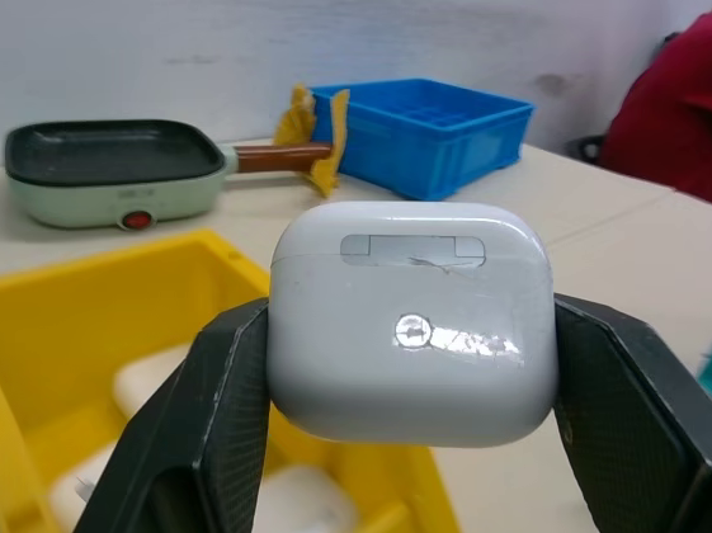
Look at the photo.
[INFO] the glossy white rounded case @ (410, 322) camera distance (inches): 3
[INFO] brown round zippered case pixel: Not in frame
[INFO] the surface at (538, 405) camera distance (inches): 3
